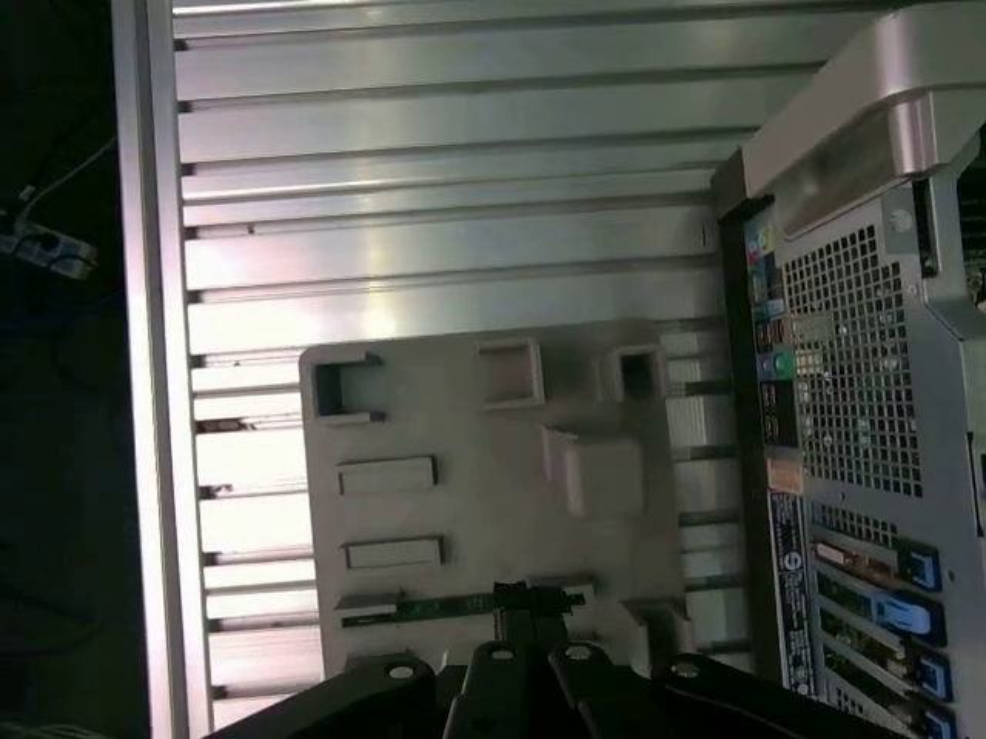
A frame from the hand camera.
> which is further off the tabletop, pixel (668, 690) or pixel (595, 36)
pixel (668, 690)
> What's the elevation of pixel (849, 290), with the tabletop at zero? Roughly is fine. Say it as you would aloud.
eleven centimetres
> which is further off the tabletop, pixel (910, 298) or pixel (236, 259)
pixel (910, 298)
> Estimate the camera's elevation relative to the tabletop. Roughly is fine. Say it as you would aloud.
thirty-seven centimetres
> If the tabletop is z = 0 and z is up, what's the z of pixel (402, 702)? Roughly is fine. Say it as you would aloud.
twenty-six centimetres
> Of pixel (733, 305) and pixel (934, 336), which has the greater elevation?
pixel (934, 336)
